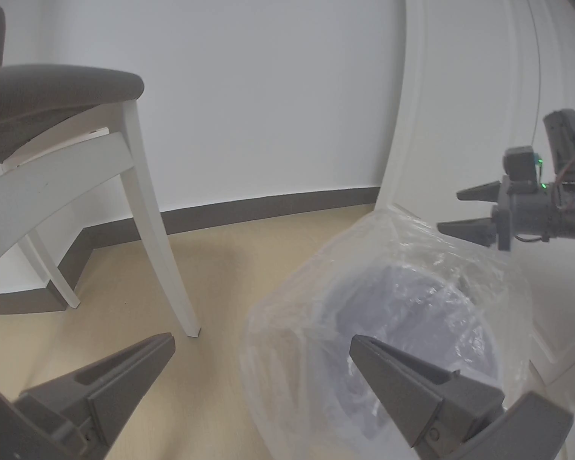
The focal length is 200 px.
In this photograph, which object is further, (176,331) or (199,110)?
(199,110)

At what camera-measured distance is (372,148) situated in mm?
837

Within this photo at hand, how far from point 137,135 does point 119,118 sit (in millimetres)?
28

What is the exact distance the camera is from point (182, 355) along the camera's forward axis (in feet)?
1.000

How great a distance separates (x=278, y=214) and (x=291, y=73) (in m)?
0.518

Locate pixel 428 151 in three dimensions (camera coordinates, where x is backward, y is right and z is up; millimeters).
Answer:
(-482, 409, 226)

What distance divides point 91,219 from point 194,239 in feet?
1.271

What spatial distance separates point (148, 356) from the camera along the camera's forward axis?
0.059 meters

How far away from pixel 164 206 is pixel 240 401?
605 mm

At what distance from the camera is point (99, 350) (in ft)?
0.834

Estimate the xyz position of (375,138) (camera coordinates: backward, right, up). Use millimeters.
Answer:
(-815, 403, 411)

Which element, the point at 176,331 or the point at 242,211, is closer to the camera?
the point at 176,331

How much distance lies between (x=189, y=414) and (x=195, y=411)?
1.2 centimetres

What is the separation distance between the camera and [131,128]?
0.146 metres

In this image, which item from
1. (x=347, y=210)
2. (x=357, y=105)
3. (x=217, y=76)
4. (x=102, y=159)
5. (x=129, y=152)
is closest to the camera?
(x=102, y=159)

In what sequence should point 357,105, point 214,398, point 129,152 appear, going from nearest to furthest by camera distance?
point 129,152 < point 214,398 < point 357,105

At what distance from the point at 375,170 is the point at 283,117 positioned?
0.543 meters

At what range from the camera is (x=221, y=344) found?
0.342 m

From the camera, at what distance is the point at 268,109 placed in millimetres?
574

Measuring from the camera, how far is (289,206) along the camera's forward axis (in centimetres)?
80.4

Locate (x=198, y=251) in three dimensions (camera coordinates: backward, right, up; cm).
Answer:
(-58.0, -28.3, -6.6)

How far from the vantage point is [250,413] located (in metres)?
0.242

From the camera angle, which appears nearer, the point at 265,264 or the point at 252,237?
the point at 265,264
